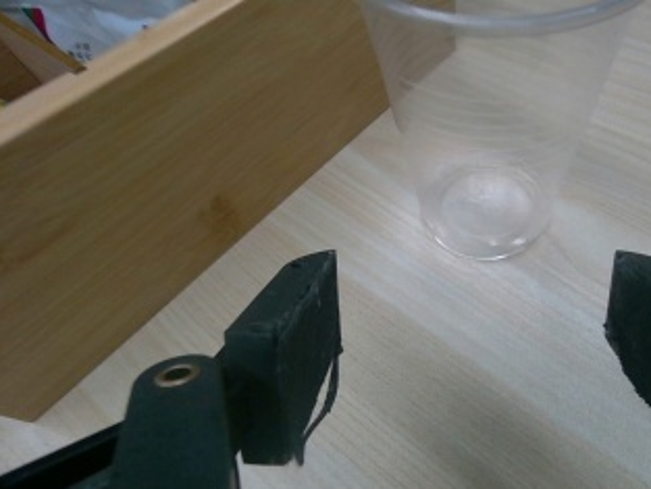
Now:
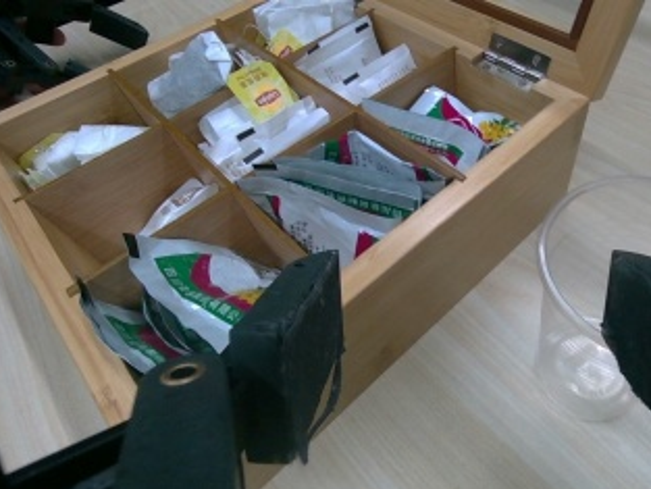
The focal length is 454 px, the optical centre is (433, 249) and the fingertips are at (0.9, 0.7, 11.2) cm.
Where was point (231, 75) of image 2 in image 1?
out of view
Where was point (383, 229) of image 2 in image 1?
[162, 14]
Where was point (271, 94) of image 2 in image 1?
out of view
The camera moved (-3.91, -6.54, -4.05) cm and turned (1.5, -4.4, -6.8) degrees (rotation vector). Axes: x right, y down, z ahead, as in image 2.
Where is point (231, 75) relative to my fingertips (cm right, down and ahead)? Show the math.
Match in image 1: out of view, so can't triangulate
Depth ≈ 23.8 cm
Right of the camera = (x − centre x) × depth ÷ focal length = (231 − 433) × 23.8 ÷ 454 = -10.6 cm
Down from the camera = (y − centre y) × depth ÷ focal length = (75 − 249) × 23.8 ÷ 454 = -9.1 cm
Offset = (right, down, depth) − fingertips = (-10.6, -9.1, 23.8) − (0.9, 0.7, 11.2) = (-11.5, -9.8, 12.6) cm
If I closed now, would that point be between the fingertips? no
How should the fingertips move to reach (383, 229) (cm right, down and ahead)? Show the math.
Match in image 1: (162, 14)
Lens distortion: small
Without the rotation = (162, 14) rotated by (-1.5, 4.4, 6.8) degrees = (237, 11)
Shift in y = 11 − 229 = -218 px
Pixels from centre = 11 − 249 = -238 px
Depth = (focal length × move down − pixels from centre × move ahead) ÷ shift = (454 × (-6.54) − (-238) × (-4.05)) ÷ (-218) = (-2969.16 − 963.9) ÷ (-218) = -3933.06 ÷ (-218) = 18.0 cm
Right of the camera = (x − centre x) × depth ÷ focal length = (383 − 433) × 18.0 ÷ 454 = -2.0 cm
Down from the camera = (y − centre y) × depth ÷ focal length = (229 − 249) × 18.0 ÷ 454 = -0.8 cm
Offset = (right, down, depth) − fingertips = (-2.0, -0.8, 18.0) − (0.9, 0.7, 11.2) = (-2.9, -1.5, 6.8) cm
If I closed now, would that point be between the fingertips? no
